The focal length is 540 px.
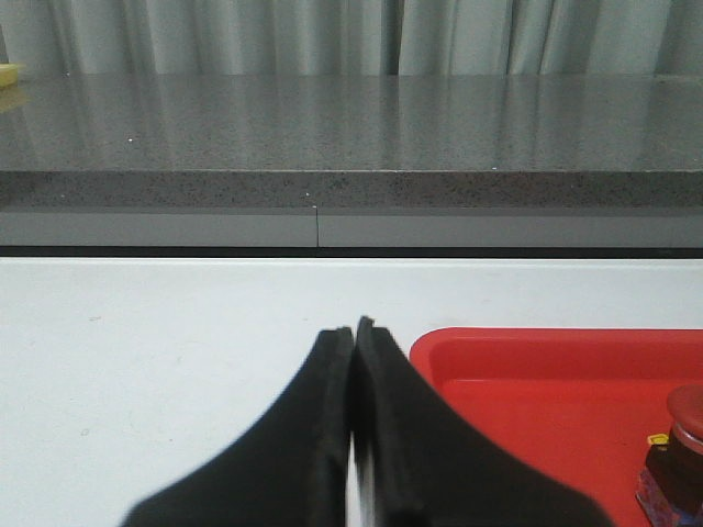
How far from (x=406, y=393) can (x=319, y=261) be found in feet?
1.571

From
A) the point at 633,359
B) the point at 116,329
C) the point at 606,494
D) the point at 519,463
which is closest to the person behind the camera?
the point at 519,463

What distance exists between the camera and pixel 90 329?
1.501 feet

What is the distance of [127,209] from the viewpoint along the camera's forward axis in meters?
0.561

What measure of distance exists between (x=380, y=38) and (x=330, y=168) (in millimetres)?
605

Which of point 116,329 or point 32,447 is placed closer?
point 32,447

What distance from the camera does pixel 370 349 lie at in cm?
10.8

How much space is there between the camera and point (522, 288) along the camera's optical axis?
51.5 centimetres

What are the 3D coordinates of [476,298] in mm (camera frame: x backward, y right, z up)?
(-499, 115, -55)

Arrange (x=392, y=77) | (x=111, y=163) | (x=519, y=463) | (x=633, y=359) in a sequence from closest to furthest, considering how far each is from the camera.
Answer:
(x=519, y=463)
(x=633, y=359)
(x=111, y=163)
(x=392, y=77)

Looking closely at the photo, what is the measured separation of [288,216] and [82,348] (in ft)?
0.737

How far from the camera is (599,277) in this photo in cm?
53.2

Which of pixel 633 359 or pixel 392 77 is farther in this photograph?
pixel 392 77

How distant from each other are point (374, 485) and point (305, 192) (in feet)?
1.552

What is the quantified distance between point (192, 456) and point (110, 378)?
0.110 metres

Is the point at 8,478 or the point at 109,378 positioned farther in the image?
the point at 109,378

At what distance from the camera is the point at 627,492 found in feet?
1.005

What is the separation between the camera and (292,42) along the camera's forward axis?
108.8 cm

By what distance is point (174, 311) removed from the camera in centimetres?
48.3

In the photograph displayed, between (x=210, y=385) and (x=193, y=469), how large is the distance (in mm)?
75

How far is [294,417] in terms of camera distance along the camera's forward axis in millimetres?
82

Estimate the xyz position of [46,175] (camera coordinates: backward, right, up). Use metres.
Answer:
(-0.542, -0.305, 0.064)

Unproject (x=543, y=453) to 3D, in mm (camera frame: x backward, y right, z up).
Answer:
(-331, 116, -131)
